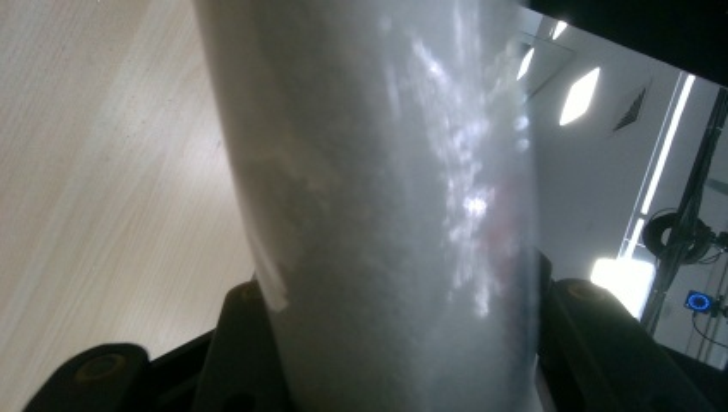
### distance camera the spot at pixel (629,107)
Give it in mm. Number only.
2954

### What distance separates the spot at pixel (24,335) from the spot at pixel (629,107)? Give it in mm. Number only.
3691

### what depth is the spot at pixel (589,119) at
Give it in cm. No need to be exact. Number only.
321

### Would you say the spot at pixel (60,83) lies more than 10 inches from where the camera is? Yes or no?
no

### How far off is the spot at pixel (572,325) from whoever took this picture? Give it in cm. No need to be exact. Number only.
6

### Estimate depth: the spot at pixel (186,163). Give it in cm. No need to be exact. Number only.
29

